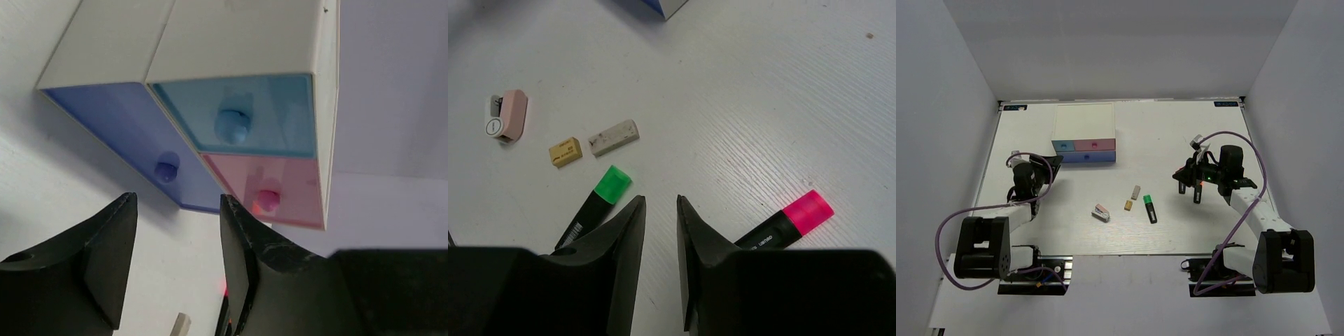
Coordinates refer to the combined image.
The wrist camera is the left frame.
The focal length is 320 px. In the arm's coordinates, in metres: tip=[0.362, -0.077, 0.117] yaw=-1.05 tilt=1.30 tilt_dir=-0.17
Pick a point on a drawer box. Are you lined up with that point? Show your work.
Drawer box: pixel (243, 25)
Spot straight below the gripper: (25, 188)
Gap right in the image: about 0.012 m
Gap up in the image: about 0.082 m
Image right, in the arm's axes = (cos(yaw), sin(yaw)) = (cos(-1.05), sin(-1.05)) = (0.498, -0.867)
Image up, in the arm's axes = (-sin(yaw), cos(yaw)) = (0.867, 0.498)
Move = gap right * image right + gap up * image up = 0.012 * (0.498, -0.867) + 0.082 * (0.867, 0.498) = (0.077, 0.030) m
Goal = tip + move = (0.362, -0.077) + (0.077, 0.030) = (0.439, -0.047) m
Length of the move = sqrt(0.077^2 + 0.030^2) = 0.083 m
Lined up (within 0.02 m)? 0.083 >= 0.02, so no
